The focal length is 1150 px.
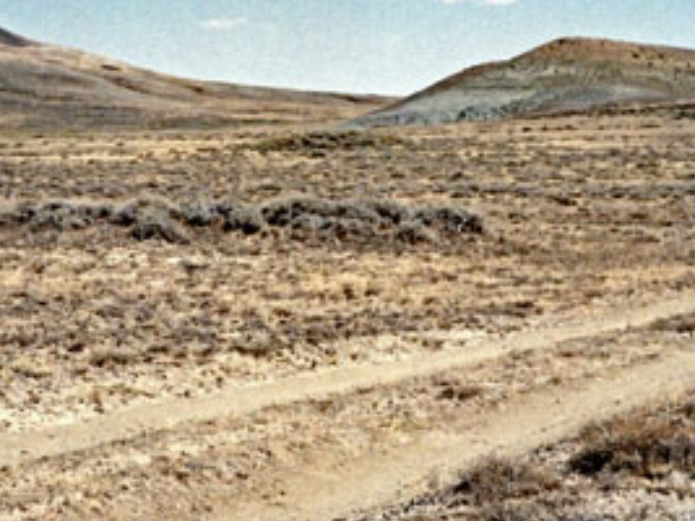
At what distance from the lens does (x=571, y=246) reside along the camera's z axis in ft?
91.0

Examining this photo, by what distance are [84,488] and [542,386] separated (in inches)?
247

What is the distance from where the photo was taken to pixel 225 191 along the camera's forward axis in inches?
1601

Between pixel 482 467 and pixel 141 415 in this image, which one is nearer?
pixel 482 467

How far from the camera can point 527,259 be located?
84.4 ft

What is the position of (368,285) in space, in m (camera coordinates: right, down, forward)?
(0.38, 0.45, 21.98)

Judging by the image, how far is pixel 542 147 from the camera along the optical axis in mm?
66936

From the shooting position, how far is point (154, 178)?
47716mm

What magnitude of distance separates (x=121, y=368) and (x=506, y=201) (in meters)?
24.3

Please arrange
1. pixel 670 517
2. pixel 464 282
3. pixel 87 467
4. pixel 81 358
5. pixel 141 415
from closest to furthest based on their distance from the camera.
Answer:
pixel 670 517
pixel 87 467
pixel 141 415
pixel 81 358
pixel 464 282

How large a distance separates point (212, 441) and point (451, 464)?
8.17ft

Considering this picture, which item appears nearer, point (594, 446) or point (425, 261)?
point (594, 446)

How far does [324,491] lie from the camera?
1095 cm

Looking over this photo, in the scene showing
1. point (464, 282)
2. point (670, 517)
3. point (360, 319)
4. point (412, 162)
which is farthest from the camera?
point (412, 162)

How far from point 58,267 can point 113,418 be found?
10.9 m

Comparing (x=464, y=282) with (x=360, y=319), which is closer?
(x=360, y=319)

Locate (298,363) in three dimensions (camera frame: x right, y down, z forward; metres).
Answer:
(-0.69, 1.38, 15.87)

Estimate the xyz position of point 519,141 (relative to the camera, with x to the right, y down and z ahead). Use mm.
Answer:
(10838, -7556, 72993)

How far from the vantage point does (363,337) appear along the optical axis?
1752 centimetres

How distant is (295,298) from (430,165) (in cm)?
3580

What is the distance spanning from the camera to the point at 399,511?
1003cm

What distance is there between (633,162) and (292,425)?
44281 mm

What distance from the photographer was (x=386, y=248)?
26.6 meters
